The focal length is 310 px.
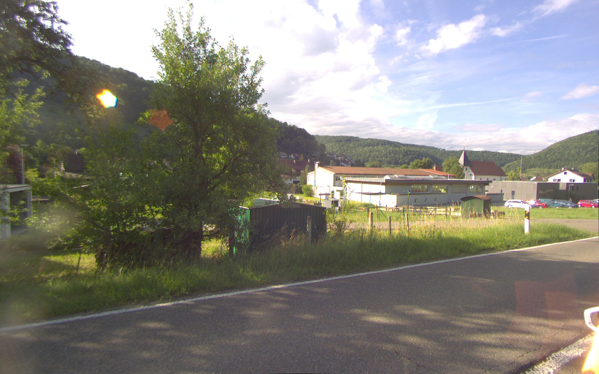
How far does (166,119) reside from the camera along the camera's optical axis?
6.47 meters

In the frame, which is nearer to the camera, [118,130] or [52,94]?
[118,130]

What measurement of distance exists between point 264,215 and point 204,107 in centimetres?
353

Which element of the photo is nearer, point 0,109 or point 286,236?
point 286,236

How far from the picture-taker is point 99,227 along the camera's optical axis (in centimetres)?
611

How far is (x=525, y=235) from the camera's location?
9.36 metres

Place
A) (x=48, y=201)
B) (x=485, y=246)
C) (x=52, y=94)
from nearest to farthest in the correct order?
1. (x=48, y=201)
2. (x=52, y=94)
3. (x=485, y=246)

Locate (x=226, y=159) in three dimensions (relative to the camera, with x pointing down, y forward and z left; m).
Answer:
(-0.74, 7.93, 1.96)

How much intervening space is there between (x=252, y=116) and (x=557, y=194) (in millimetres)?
99156

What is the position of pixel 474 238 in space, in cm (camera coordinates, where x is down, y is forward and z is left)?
(130, 838, -473)

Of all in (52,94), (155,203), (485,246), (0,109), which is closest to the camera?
(155,203)

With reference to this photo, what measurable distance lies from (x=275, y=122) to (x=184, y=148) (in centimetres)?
251

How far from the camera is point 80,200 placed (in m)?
6.02

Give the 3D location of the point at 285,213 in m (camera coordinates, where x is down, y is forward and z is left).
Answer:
(0.69, 8.98, 0.48)

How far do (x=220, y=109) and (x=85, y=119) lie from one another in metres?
3.80

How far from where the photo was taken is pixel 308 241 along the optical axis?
848 centimetres

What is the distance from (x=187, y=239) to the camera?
6886 millimetres

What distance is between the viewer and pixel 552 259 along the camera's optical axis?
6.66 m

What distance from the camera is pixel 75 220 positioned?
251 inches

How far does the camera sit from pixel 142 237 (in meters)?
6.34

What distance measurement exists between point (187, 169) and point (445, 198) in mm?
69043

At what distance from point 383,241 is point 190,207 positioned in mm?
4191

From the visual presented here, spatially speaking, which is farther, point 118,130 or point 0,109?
point 0,109
